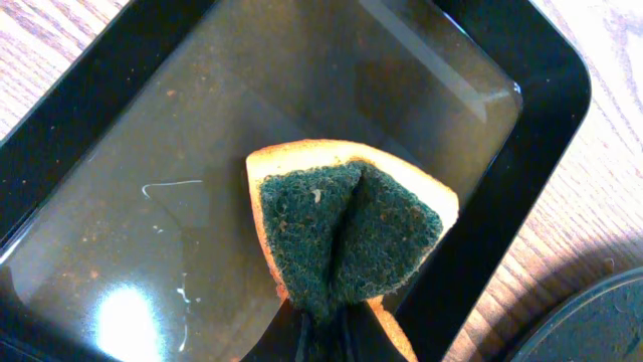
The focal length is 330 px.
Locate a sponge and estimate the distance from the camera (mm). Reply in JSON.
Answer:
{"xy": [346, 226], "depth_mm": 82}

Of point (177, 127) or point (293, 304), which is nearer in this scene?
point (293, 304)

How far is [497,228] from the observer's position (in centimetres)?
16.7

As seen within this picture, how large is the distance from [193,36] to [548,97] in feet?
0.633

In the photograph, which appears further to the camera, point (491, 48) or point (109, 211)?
point (491, 48)

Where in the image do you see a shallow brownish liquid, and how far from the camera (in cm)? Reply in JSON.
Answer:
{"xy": [201, 201], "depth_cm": 15.6}

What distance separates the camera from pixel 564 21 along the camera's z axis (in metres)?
0.216

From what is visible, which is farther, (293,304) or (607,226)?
(607,226)

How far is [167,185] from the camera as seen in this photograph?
152 mm

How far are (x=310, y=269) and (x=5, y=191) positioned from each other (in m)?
0.119

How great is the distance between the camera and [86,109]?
0.126 metres

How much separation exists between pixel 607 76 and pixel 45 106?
31.8 centimetres

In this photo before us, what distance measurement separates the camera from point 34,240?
138 mm

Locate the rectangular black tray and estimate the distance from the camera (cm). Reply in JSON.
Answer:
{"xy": [544, 131], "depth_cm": 17.9}

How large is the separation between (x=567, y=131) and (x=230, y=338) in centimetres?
20.1

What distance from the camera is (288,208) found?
78mm

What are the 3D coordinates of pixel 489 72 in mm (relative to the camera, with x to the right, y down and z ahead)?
(100, -65, 195)

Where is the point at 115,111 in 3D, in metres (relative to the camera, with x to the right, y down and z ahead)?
(-0.092, -0.031, 0.142)

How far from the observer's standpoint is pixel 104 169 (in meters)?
0.145

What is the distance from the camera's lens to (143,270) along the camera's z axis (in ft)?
0.492
